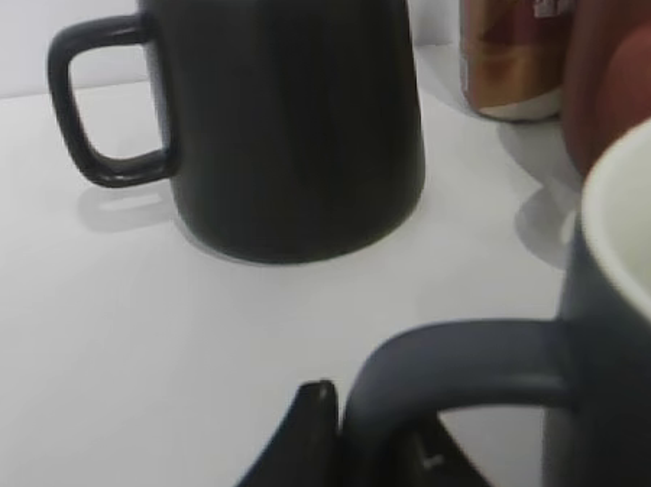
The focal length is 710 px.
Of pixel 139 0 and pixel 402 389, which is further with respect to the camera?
pixel 139 0

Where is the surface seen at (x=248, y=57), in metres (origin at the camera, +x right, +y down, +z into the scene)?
(-0.021, -0.050, 0.192)

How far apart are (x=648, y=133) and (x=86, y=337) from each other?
16.2cm

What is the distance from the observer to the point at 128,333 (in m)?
0.206

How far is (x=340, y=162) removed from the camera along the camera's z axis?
21.0 cm

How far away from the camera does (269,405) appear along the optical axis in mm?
176

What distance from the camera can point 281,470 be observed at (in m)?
0.088

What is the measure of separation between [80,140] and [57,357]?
70 millimetres

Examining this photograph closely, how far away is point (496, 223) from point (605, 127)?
0.058 m

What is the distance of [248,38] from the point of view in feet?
0.622

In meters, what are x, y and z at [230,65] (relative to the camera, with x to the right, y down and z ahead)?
(-0.026, -0.048, 0.195)

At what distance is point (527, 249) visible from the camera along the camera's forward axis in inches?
8.62

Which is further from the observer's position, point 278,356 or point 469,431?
point 278,356

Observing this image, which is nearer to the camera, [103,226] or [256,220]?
[256,220]

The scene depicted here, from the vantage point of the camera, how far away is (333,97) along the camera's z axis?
0.661 ft

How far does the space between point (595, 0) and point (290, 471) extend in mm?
180

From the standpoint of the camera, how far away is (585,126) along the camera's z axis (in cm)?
22.2

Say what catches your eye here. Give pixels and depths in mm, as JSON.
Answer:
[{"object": "handle", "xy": [459, 372], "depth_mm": 89}]
